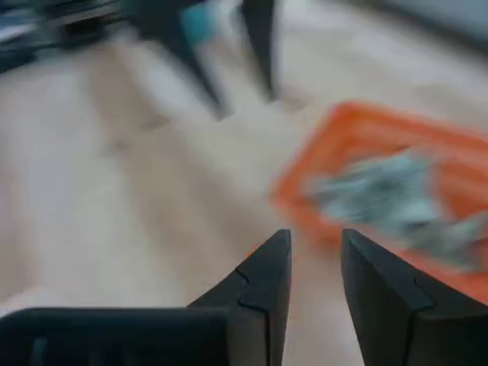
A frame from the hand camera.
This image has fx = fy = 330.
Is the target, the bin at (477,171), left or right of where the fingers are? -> right
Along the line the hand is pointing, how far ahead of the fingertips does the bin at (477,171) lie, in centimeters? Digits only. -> 13.3
